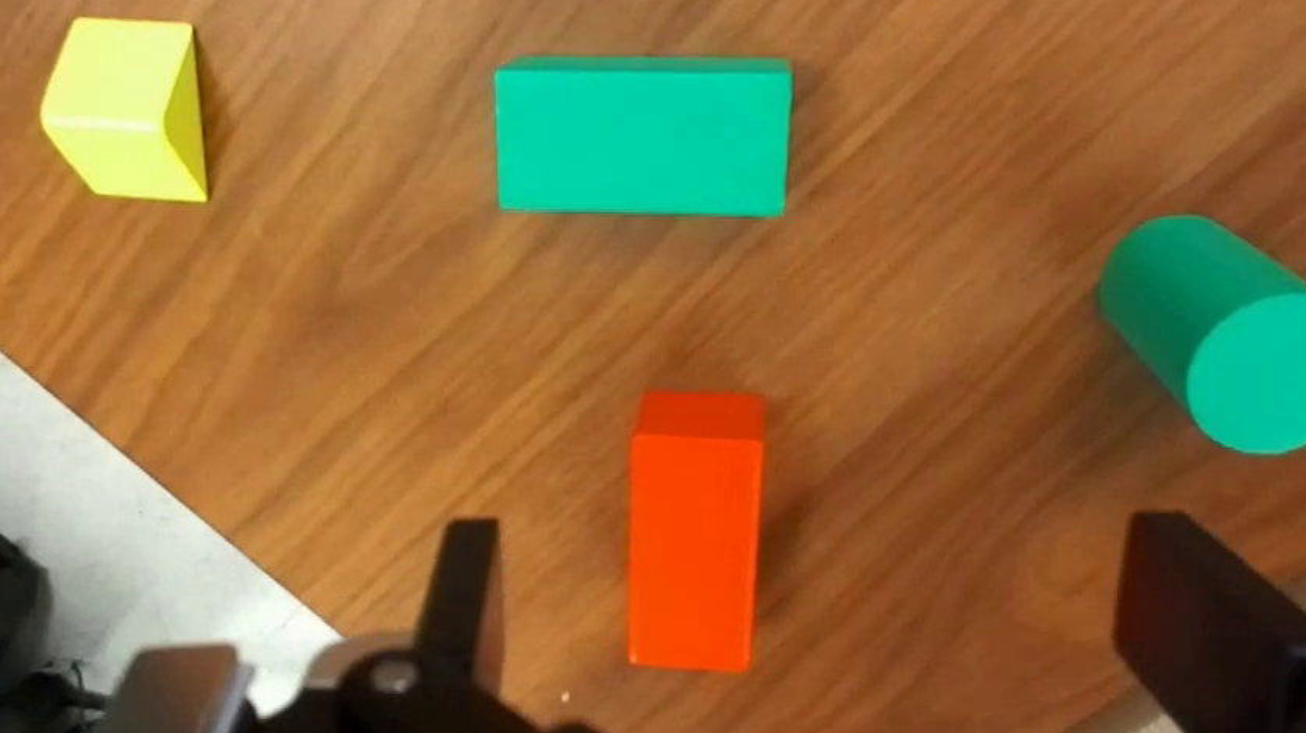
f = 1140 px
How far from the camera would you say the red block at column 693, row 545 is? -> Approx. 27.1 cm
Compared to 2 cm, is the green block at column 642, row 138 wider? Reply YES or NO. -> YES
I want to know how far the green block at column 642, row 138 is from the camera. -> Approx. 24.3 cm
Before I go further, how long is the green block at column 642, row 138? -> Approx. 6.3 cm
